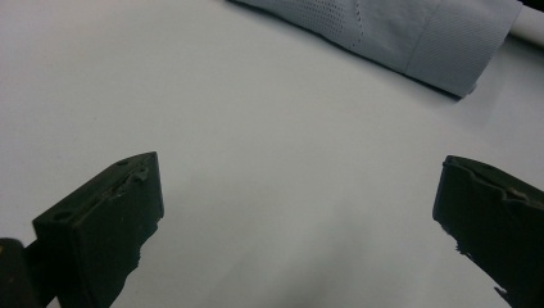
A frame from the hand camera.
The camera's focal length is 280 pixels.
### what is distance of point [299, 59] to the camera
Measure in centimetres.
26.2 centimetres.

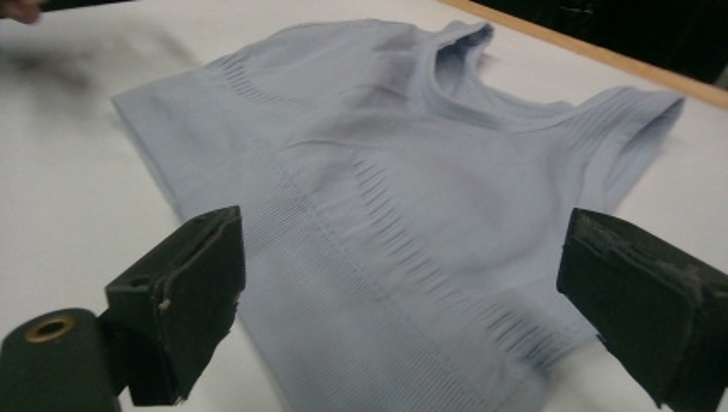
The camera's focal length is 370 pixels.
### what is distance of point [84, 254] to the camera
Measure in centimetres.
19.0 centimetres.

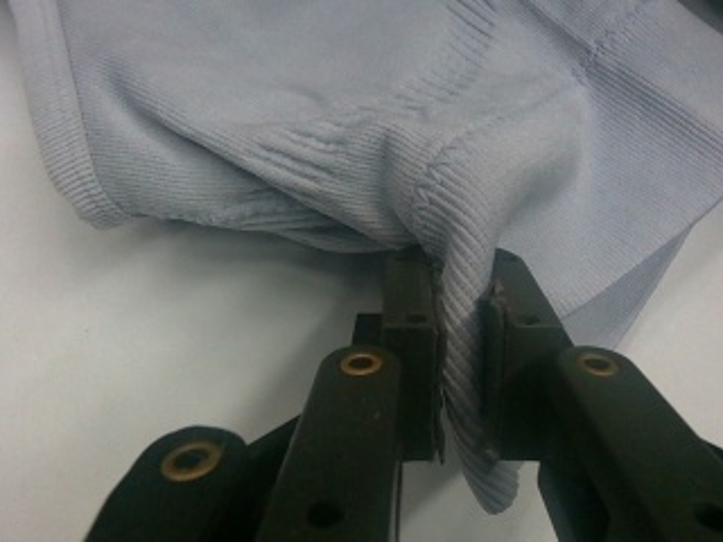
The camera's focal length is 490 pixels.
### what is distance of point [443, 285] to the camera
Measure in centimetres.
9.6 centimetres.

